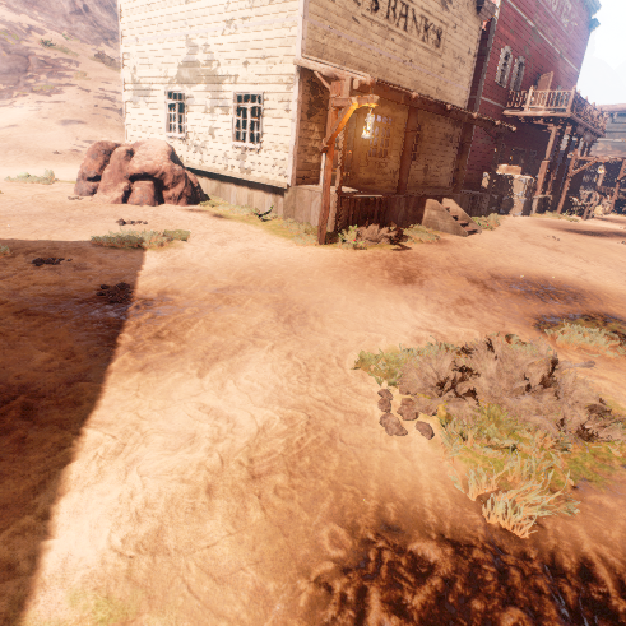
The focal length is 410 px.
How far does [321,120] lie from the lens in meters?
11.2

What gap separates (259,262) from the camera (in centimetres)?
762

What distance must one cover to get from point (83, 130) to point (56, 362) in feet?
77.8

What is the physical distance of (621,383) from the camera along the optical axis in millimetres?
4485

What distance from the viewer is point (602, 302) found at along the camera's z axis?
7.27 meters

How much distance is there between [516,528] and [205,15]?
48.5 feet

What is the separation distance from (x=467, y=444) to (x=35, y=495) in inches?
113

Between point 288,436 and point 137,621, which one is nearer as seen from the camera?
point 137,621

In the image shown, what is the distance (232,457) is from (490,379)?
87.4 inches

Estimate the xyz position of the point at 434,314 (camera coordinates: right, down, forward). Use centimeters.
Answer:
(179, 1, 591)

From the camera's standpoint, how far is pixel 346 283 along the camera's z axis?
6.89m

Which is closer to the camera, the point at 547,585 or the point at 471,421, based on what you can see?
the point at 547,585

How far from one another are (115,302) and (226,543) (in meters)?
3.87

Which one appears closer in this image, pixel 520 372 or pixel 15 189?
pixel 520 372

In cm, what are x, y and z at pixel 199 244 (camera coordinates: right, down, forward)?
(-228, -142, 838)

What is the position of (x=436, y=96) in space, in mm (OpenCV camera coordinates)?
(4768, -8337, 14964)

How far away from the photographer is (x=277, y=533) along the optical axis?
2.40 meters

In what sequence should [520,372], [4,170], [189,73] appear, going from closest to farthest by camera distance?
[520,372]
[189,73]
[4,170]

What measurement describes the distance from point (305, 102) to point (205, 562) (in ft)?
35.6

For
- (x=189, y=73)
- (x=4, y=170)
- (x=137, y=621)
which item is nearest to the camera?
(x=137, y=621)

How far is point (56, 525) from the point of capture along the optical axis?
237cm

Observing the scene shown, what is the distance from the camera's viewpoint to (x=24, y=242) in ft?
23.9

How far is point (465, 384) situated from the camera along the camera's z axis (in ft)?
11.9
